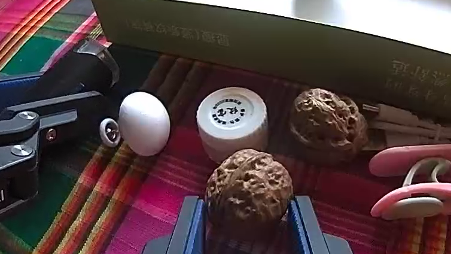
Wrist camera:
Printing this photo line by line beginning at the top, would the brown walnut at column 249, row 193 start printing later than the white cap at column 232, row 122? Yes.
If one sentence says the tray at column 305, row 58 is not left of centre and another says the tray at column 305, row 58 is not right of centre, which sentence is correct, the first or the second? The first.
